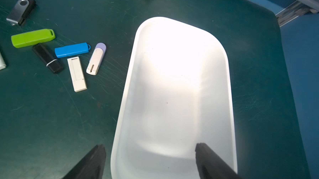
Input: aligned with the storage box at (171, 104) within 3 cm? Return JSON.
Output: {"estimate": false}
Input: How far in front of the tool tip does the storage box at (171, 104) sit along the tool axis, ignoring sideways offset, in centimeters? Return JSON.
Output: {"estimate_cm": 13.8}
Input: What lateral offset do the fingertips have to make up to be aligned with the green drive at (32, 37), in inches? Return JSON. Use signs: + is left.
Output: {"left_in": 7.9}
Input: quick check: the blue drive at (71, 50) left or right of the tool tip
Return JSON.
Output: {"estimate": "left"}
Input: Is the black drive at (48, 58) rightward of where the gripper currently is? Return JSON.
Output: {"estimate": false}
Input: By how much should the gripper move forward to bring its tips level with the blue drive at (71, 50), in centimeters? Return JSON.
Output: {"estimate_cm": 15.9}
